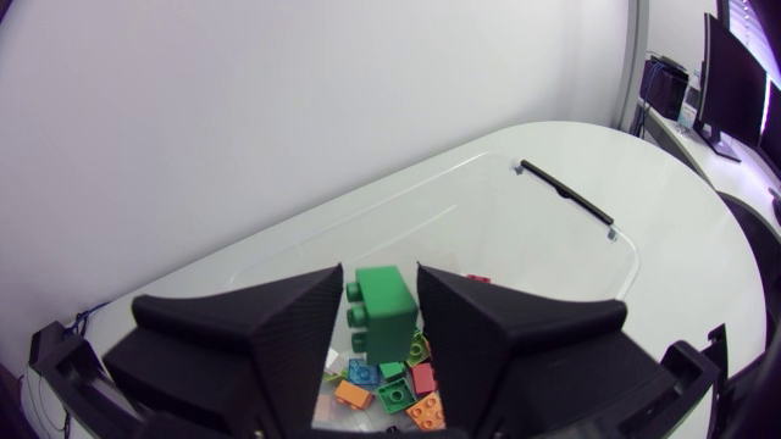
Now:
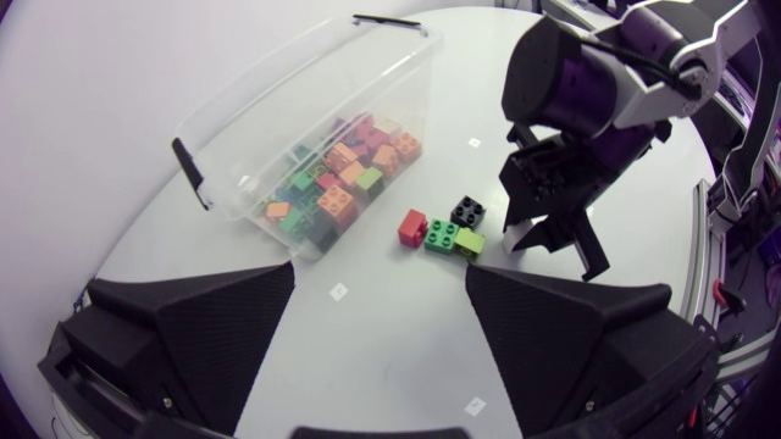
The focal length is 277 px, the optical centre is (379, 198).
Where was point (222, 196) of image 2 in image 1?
out of view
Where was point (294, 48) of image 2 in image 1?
[430, 190]
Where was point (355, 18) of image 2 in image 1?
[520, 166]
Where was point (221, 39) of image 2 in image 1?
[316, 106]
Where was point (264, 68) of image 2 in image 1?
[380, 216]
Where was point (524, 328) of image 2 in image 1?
on the gripper
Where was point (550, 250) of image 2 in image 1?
out of view
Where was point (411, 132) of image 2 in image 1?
hidden
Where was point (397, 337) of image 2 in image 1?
out of view
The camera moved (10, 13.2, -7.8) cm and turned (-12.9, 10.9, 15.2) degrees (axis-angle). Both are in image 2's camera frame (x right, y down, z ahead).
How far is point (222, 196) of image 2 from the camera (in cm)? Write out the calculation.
Same point in image 1: out of view, so can't triangulate
Estimated depth ≈ 17.6 cm
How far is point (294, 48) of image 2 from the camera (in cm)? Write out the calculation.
Same point in image 1: (430, 190)
Lens distortion: too large to triangulate
Estimated depth ≈ 31.3 cm
